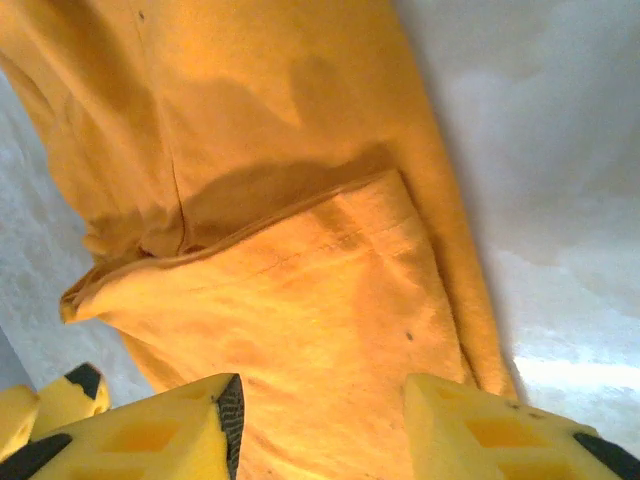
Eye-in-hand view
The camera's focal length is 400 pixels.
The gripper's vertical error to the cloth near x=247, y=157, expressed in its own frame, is 4.1 centimetres up.
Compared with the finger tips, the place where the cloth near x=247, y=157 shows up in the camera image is higher.
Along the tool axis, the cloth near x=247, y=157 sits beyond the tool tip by 6.6 centimetres.
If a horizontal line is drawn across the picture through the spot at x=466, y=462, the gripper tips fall above it.
